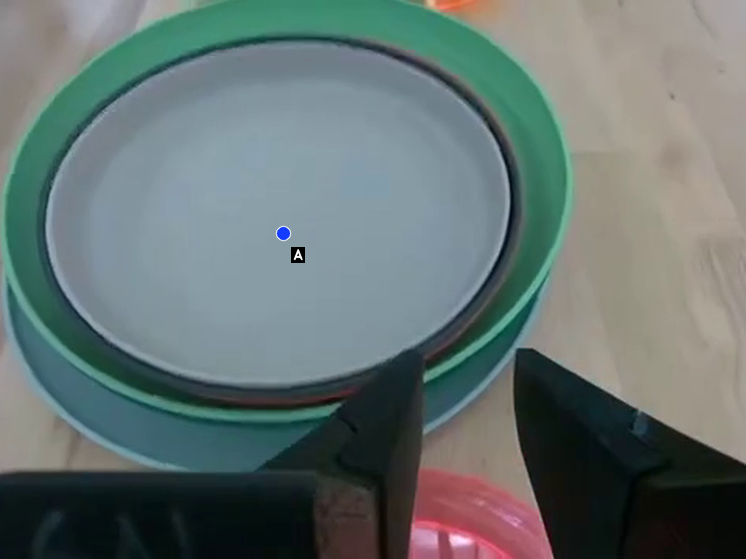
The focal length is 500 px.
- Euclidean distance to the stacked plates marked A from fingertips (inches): 5.4
